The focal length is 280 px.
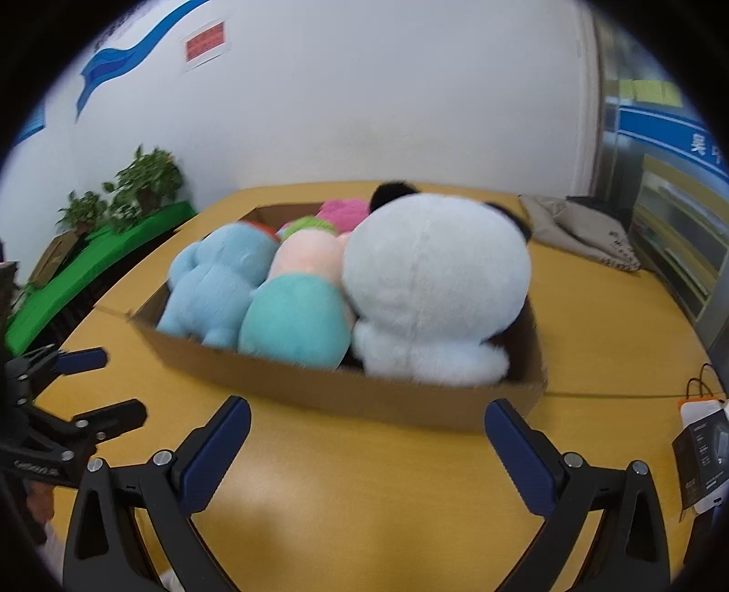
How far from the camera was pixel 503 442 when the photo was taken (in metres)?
0.09

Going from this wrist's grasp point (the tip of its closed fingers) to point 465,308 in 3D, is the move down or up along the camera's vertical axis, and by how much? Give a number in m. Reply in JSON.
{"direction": "up", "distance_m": 0.040}

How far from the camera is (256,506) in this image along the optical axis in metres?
0.18

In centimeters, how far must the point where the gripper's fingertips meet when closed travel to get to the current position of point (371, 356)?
10.0

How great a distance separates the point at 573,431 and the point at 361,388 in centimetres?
23.6

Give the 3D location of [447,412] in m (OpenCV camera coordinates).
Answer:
(0.065, 0.079, 0.209)

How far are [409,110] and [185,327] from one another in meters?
0.88

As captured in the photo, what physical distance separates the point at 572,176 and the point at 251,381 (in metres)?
1.11

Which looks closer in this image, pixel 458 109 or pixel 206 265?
pixel 206 265

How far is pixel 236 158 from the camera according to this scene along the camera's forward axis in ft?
2.99

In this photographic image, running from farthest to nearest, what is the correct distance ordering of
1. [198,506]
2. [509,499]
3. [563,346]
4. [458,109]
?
[458,109] → [563,346] → [509,499] → [198,506]

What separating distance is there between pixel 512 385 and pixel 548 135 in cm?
95.5

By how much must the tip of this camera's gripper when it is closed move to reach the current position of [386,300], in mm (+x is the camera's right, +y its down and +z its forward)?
(14, -46, 72)

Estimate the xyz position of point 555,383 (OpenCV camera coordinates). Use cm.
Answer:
(22.1, 8.1, 26.6)

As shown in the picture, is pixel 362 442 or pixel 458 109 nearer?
pixel 362 442

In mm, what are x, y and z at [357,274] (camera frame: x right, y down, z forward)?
(-7, -30, 211)

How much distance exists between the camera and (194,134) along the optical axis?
84.2cm

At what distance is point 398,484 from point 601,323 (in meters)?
0.39

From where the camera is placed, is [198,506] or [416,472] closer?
[198,506]

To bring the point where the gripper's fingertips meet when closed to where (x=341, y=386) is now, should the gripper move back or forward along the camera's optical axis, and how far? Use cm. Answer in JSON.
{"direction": "forward", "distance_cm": 8.1}

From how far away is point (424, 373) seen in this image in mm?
209

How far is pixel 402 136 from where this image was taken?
0.78m

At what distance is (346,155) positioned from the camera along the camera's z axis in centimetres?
85.6

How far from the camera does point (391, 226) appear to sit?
7.66 inches

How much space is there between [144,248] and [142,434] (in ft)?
3.82

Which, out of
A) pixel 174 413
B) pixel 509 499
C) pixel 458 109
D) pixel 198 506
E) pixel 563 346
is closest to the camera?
pixel 198 506

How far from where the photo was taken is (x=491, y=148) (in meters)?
0.74
